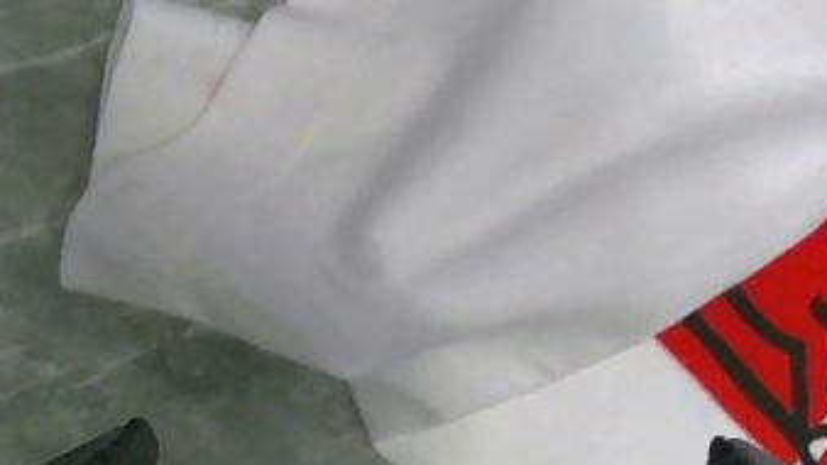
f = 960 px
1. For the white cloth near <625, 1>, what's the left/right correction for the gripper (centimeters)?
Right: 4.9 cm
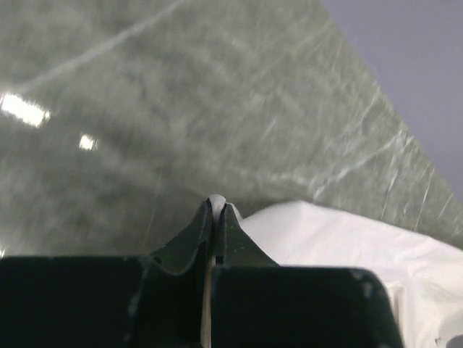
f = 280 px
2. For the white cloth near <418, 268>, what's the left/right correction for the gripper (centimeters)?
Right: 28.0 cm
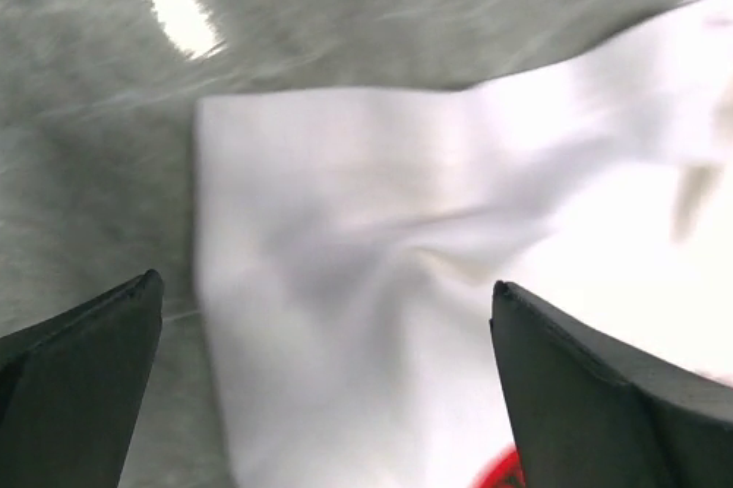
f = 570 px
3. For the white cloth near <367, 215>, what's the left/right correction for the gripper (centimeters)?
Right: 1.2 cm
